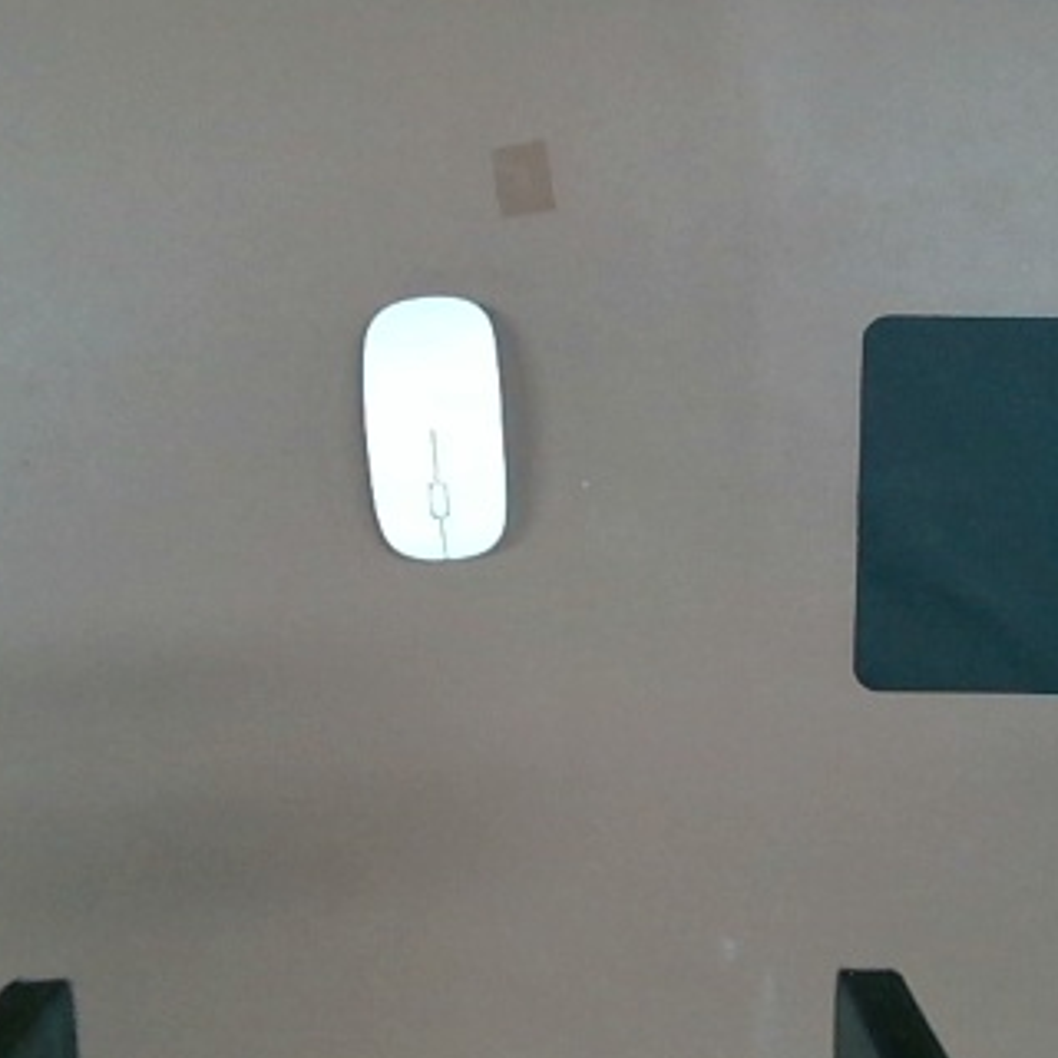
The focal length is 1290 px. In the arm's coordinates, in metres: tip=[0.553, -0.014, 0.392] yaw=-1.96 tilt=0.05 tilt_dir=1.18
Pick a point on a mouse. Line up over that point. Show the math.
Mouse: pixel (434, 381)
Spot straight below the gripper: (565, 576)
Gap right in the image ≈ -0.054 m
Gap up in the image ≈ 0.085 m
Image right, in the arm's axes = (cos(yaw), sin(yaw)) = (cos(-1.96), sin(-1.96)) = (-0.379, -0.925)
Image up, in the arm's axes = (-sin(yaw), cos(yaw)) = (0.925, -0.379)
Move = gap right × image right + gap up × image up = -0.054 × (-0.379, -0.925) + 0.085 × (0.925, -0.379) = (0.099, 0.018) m
Target = tip + move = (0.553, -0.014) + (0.099, 0.018) = (0.652, 0.004) m
Length of the move = √(0.099² + 0.018²) = 0.101 m
Already lined up (within 0.02 m)? 0.101 ≥ 0.02, so no
